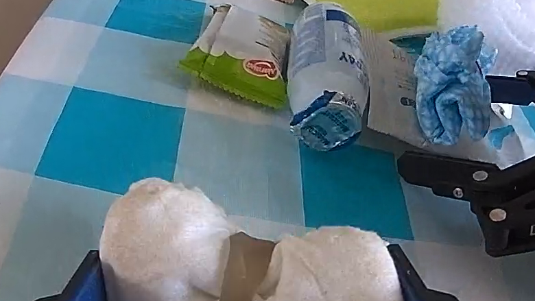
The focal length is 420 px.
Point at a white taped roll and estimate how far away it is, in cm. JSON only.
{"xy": [250, 293], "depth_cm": 9.6}
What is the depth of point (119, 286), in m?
0.100
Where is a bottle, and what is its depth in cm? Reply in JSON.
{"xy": [322, 69], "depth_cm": 19.3}
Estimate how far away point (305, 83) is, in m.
0.193
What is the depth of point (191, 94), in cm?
20.9
